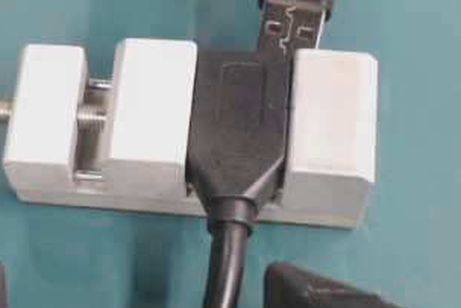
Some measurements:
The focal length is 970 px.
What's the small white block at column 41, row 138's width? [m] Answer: The real width of the small white block at column 41, row 138 is roughly 0.012 m.
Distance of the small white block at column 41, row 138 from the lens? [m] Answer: The distance between the camera and the small white block at column 41, row 138 comes out to 0.173 m.
